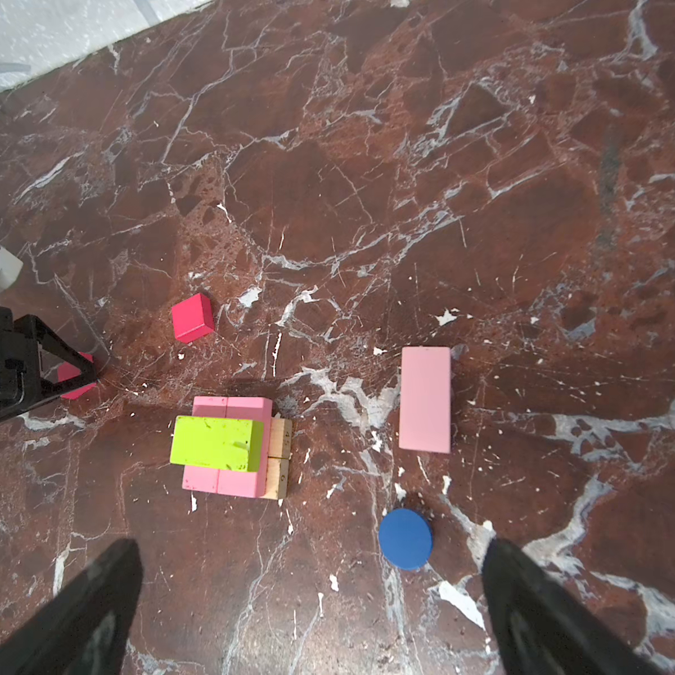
Check the distance from my fingertips to the red cube at 192,315. In m, please. Roughly is fine.
=> approximately 0.26 m
teleop check: sideways distance from claw to the gripped lime-green bar at 214,441 in m? Roughly is fine.
=> 0.06 m left
The blue disc left of the gripper? Answer yes or no.
=> no
To get my fingers lined up with the pink bar at 424,361, which way and how far do I move sideways in m? Roughly is fine.
=> 0.08 m right
how far is the blue disc in front of gripper along the direction its pointing
In m, please. Roughly is fine.
=> approximately 0.08 m
